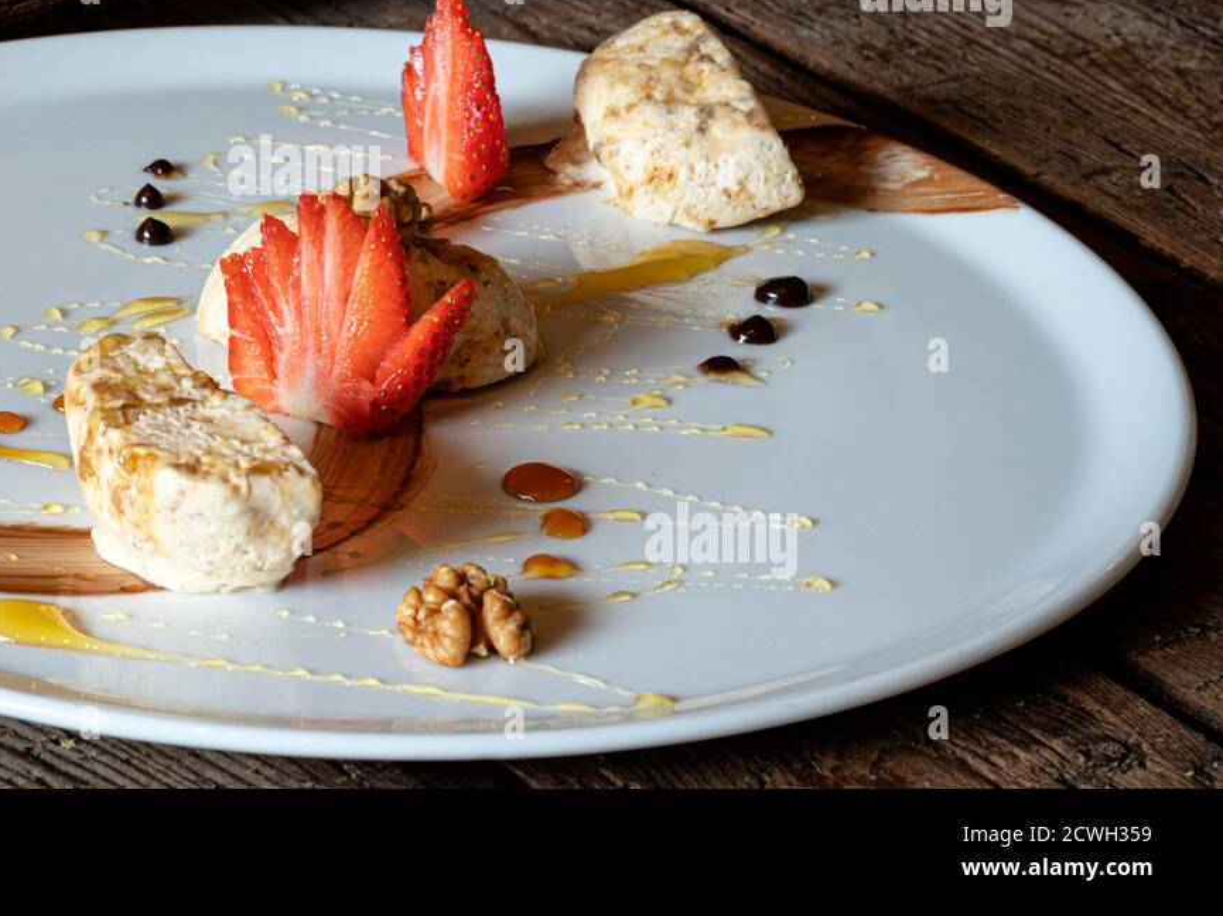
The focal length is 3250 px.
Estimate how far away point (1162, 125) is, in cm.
76.1
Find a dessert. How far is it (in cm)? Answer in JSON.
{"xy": [424, 287], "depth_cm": 62.5}
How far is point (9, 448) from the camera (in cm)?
59.8
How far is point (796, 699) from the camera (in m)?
0.52
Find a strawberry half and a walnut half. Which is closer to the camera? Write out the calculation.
Strawberry half: at (334, 320), depth ≈ 60.3 cm
Walnut half: at (464, 617), depth ≈ 54.1 cm
Depths: 54.1 < 60.3
Closer to the camera: walnut half
